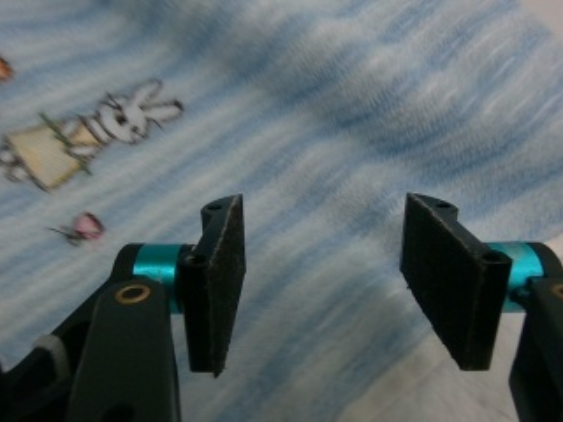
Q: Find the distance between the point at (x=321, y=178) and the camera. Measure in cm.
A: About 14.8 centimetres
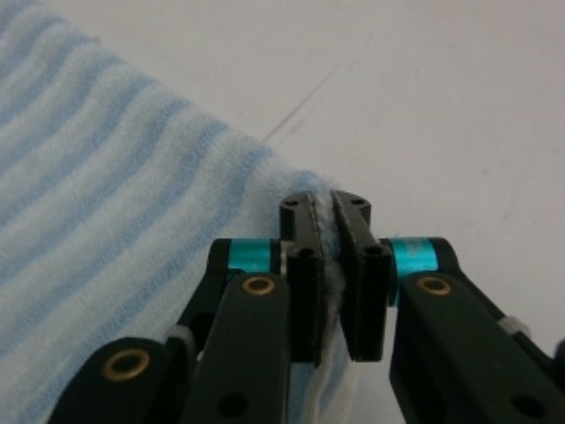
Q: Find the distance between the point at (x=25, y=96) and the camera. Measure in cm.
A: About 14.9 centimetres
